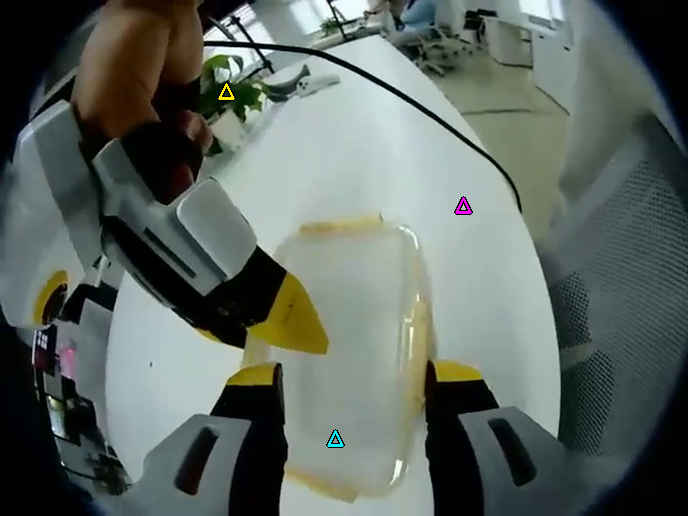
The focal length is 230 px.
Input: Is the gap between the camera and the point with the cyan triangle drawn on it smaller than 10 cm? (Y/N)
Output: N
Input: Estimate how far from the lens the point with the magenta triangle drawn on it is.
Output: Somewhere near 20.9 cm.
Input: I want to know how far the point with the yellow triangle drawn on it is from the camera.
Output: I'd estimate 38.9 cm.
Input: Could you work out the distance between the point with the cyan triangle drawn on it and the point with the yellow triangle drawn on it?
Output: Best guess: 68.3 cm.
